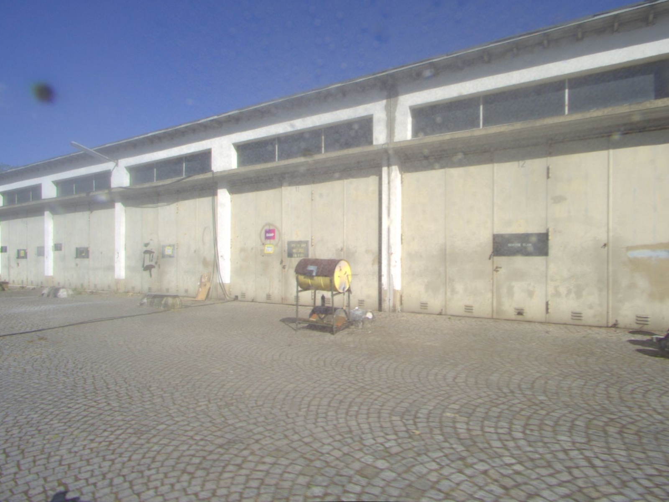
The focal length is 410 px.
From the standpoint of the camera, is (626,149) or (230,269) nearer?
(626,149)

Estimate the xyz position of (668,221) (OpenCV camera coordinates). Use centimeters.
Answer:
(599, -52, 708)

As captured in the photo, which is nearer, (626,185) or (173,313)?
(626,185)

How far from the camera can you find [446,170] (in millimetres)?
9400

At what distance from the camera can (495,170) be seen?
8.75m

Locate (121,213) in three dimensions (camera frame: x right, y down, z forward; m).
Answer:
(-8.42, -1.44, 16.75)

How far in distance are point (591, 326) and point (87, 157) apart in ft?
63.8

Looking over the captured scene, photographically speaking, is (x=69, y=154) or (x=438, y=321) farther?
(x=69, y=154)

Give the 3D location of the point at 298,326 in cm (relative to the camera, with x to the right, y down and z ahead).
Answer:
(-69, 143, 803)

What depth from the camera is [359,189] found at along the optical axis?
10697mm

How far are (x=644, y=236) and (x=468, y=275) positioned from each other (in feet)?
10.9

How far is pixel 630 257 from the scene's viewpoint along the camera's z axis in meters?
7.38

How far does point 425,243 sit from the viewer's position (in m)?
9.61

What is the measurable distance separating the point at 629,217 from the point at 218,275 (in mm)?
11136

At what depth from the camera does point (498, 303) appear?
8.67 metres

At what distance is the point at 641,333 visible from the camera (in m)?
7.06

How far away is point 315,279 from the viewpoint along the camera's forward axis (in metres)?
7.53

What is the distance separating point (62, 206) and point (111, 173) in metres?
4.15

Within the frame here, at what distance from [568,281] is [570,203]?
4.87 feet

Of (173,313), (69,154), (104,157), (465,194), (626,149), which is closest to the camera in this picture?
(626,149)

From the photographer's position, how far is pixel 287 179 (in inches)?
476

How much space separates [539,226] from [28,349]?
944 cm

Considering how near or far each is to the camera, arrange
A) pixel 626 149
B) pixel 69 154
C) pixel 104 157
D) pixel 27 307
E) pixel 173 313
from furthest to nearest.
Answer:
pixel 69 154, pixel 104 157, pixel 27 307, pixel 173 313, pixel 626 149
